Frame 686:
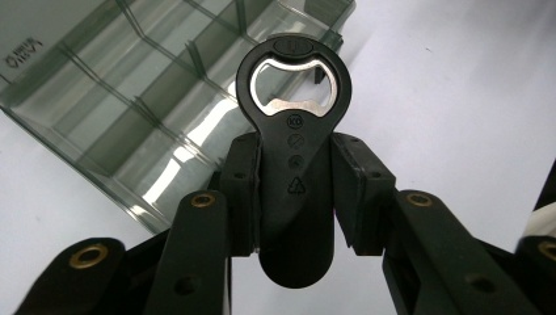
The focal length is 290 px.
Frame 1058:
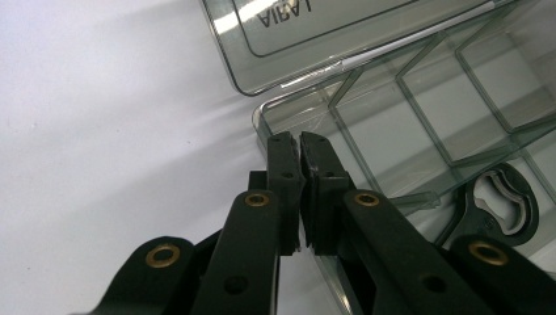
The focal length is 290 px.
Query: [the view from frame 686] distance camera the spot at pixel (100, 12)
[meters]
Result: Maybe 0.18 metres.
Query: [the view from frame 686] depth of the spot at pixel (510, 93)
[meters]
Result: That's 0.22 metres.
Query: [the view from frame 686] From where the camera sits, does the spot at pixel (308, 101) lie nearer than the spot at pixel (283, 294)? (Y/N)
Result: Y
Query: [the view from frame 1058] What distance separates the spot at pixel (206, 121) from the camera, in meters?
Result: About 0.15 metres.
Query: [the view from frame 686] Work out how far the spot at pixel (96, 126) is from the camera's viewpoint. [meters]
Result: Around 0.20 metres.
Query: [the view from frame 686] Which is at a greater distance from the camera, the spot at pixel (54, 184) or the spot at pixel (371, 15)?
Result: I think the spot at pixel (371, 15).
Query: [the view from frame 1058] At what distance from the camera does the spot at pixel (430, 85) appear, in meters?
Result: Estimated at 0.17 metres.
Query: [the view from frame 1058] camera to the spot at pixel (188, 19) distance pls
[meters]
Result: The camera is 0.16 metres from the spot at pixel (188, 19).
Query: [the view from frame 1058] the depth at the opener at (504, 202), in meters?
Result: About 0.16 metres from the camera.
